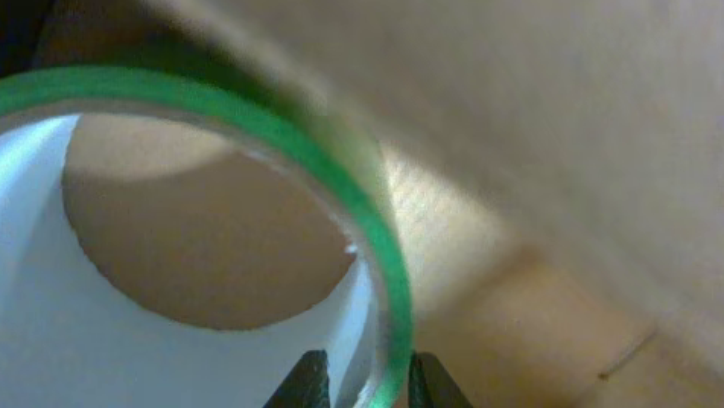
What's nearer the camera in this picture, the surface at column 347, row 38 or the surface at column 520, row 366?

That's the surface at column 347, row 38.

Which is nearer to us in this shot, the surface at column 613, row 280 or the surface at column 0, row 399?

Going with the surface at column 0, row 399.

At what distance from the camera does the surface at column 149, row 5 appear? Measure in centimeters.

Somewhere near 10.9 cm.

